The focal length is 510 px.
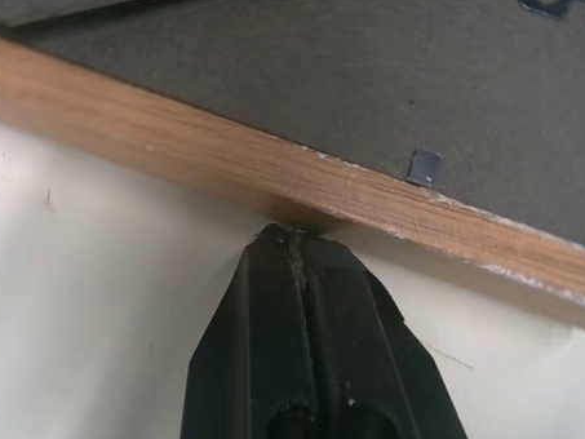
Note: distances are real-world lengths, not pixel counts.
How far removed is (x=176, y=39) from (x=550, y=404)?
10.5cm

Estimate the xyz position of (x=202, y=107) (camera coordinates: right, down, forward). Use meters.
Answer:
(-0.015, -0.019, 0.085)

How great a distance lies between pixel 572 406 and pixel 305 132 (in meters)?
0.084

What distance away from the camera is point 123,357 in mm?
96

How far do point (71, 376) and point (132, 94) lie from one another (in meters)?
0.056

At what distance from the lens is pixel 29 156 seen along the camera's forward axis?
97 mm

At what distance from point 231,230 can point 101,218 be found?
0.087ft

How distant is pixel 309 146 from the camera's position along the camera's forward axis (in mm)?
89

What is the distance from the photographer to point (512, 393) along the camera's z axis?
0.365ft

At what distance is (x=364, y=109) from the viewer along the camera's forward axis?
91 mm

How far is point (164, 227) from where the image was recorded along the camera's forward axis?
9.9 cm

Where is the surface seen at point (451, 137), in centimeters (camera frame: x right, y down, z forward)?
(2.8, -1.5, 9.3)

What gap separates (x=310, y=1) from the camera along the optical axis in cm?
9.1

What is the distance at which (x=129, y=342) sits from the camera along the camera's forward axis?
0.097 m

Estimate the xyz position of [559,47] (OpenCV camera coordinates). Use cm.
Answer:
(5.2, -3.4, 10.2)

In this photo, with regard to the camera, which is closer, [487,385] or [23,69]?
[23,69]

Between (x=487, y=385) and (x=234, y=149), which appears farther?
(x=487, y=385)

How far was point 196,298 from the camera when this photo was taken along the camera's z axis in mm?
99

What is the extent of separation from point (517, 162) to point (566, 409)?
57mm

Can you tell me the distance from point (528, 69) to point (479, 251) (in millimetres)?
42
